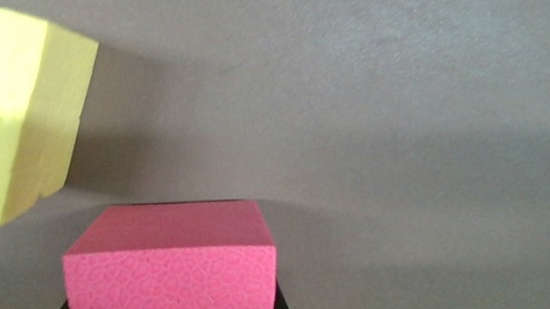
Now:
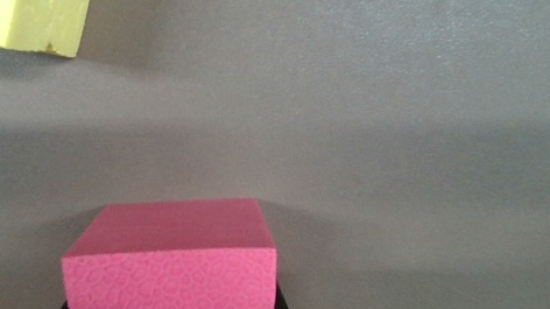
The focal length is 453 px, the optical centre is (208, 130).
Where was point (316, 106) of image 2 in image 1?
[284, 230]
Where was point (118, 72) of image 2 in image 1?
[103, 200]
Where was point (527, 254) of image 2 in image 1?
out of view
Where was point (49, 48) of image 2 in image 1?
[39, 197]
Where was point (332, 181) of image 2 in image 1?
[300, 297]
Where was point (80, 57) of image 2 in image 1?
[68, 186]
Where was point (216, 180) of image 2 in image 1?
hidden
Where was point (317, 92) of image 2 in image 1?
[285, 218]
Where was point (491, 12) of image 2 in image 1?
[441, 145]
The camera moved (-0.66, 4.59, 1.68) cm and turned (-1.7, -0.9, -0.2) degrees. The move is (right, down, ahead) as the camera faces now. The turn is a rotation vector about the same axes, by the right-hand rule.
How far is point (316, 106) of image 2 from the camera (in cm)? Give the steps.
Same point in image 1: (284, 230)
Lens distortion: small
Without the rotation = (284, 230) rotated by (1.7, 0.9, 0.2) degrees = (291, 217)
Shift in y = 217 - 106 = 111 px
Pixels from centre = 217 - 130 = 87 px
Depth = (focal length · move down - pixels from centre · move ahead) / shift = (453 · 4.59 - 87 · 1.68) / 111 = (2079.27 - 146.16) / 111 = 1933.11 / 111 = 17.4 cm
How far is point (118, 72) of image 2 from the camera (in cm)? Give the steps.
Same point in image 1: (103, 200)
Lens distortion: small
Without the rotation = (103, 200) rotated by (1.7, 0.9, 0.2) degrees = (111, 186)
Shift in y = 186 - 72 = 114 px
Pixels from centre = 186 - 130 = 56 px
Depth = (focal length · move down - pixels from centre · move ahead) / shift = (453 · 4.59 - 56 · 1.68) / 114 = (2079.27 - 94.08) / 114 = 1985.19 / 114 = 17.4 cm
